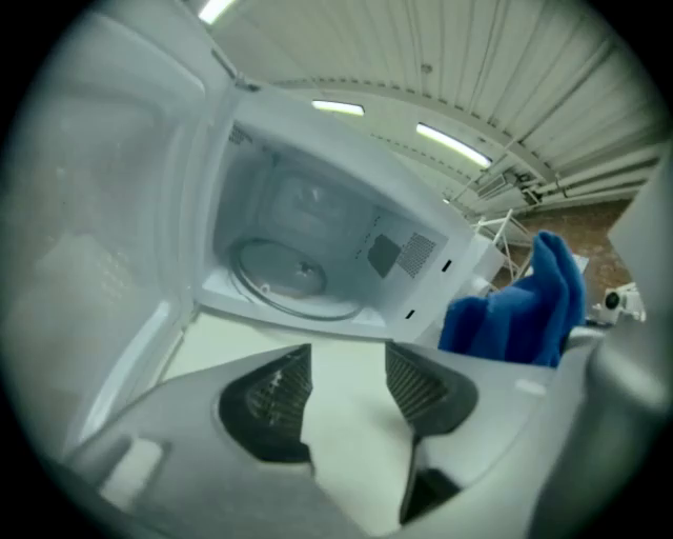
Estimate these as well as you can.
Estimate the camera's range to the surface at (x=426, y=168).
The depth is 2973 millimeters.
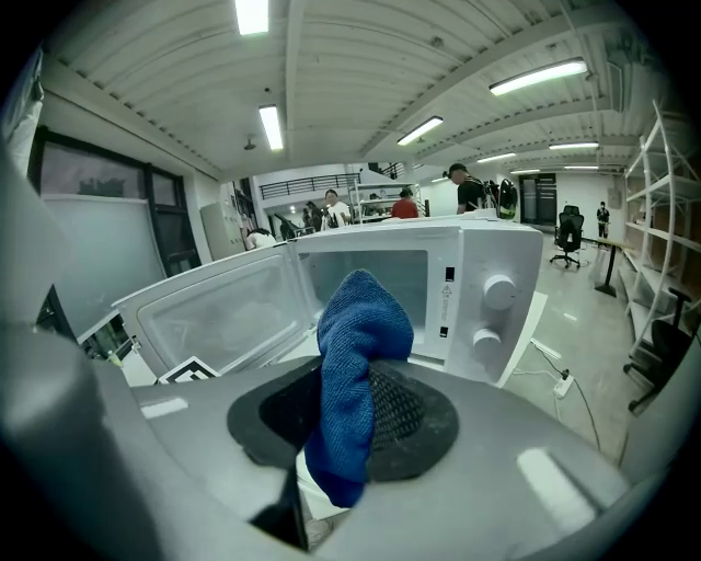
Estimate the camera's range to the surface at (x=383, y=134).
The depth is 2631 millimeters.
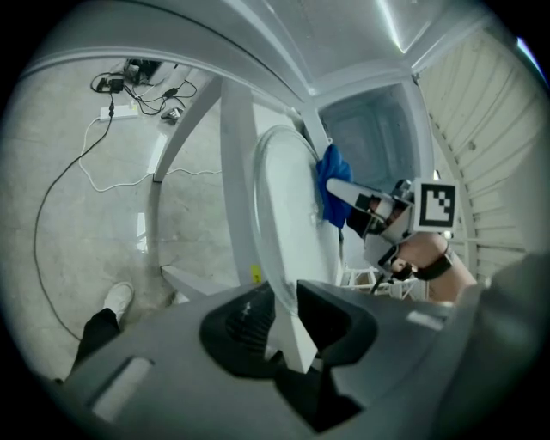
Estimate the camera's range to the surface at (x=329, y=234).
The depth is 242 millimeters.
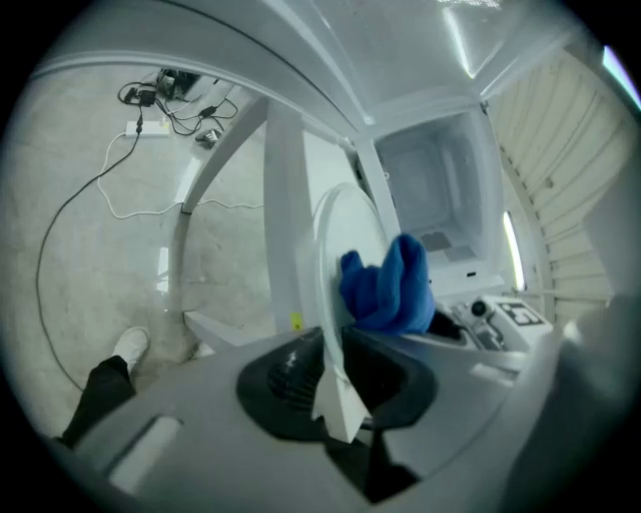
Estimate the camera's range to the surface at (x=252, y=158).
The depth is 901 millimeters.
